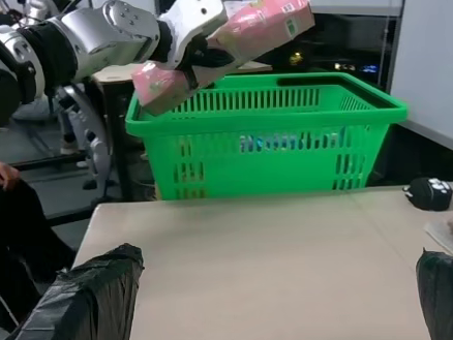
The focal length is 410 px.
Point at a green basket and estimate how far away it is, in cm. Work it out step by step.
Location: (301, 152)
Edge pixels: (144, 141), (386, 127)
Apparent span = sqrt((386 - 144)**2 + (141 - 127)**2) = 242 px
Actual span ~ 34.2 cm
Depth = focal length * actual span / apparent span = 410 * 34.2 / 242 = 57.9 cm
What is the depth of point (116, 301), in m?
0.08
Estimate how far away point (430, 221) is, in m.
0.54
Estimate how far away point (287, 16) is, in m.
0.51
